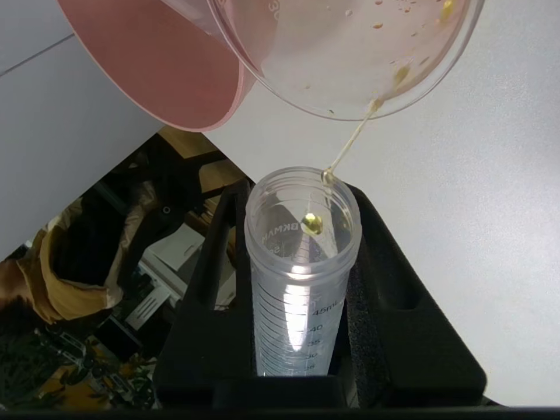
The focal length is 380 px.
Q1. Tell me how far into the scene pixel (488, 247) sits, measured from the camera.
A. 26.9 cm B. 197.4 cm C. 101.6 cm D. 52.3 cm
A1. A.

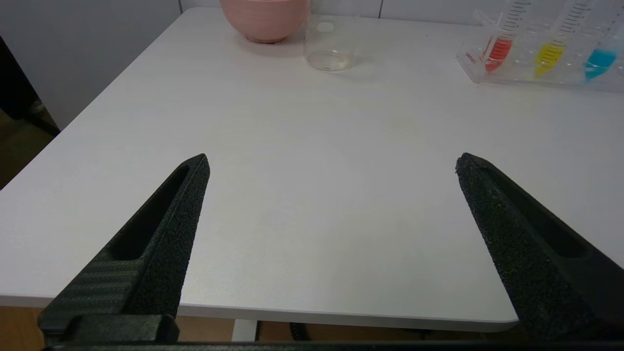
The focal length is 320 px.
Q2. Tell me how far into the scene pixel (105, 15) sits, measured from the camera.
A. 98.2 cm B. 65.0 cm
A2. B.

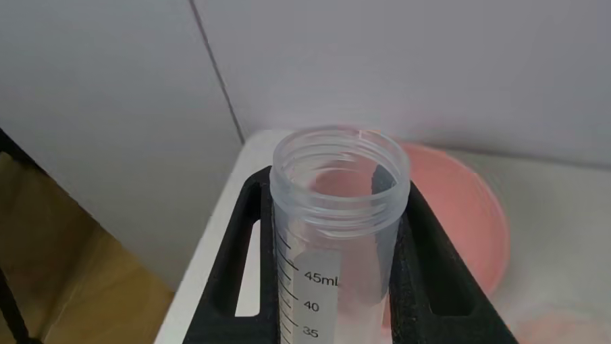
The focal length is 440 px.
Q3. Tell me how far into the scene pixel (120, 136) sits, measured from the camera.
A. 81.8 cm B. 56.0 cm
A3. B.

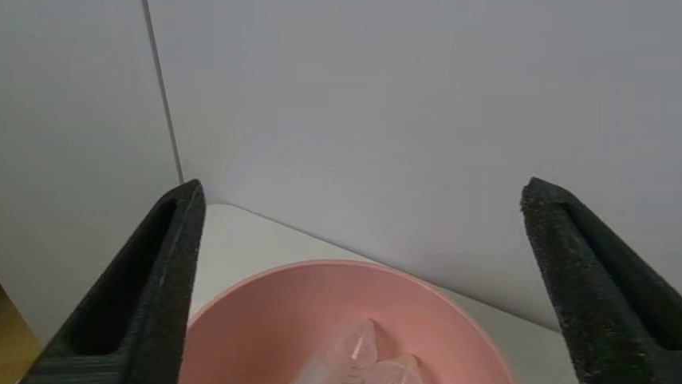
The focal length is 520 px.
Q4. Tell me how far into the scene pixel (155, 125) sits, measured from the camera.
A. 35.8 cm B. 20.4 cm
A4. A.

